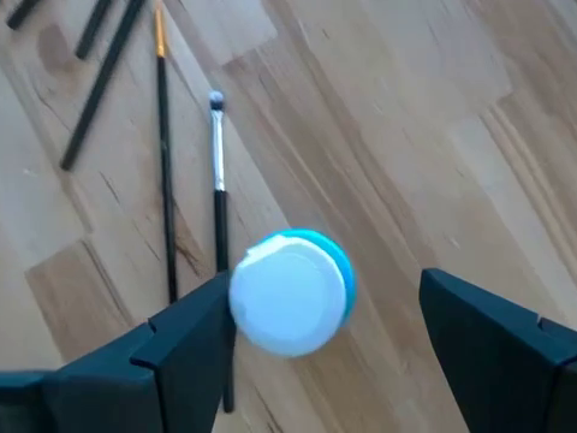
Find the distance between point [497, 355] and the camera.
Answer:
Its depth is about 7.1 centimeters.
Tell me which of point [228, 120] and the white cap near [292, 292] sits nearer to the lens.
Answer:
It's the white cap near [292, 292].
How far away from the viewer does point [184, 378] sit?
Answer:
Looks like 6.7 centimeters.
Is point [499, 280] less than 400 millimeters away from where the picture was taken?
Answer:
yes
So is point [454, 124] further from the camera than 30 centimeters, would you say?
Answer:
no
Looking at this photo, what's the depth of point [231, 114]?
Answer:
Point [231, 114] sits about 19.9 centimeters away.
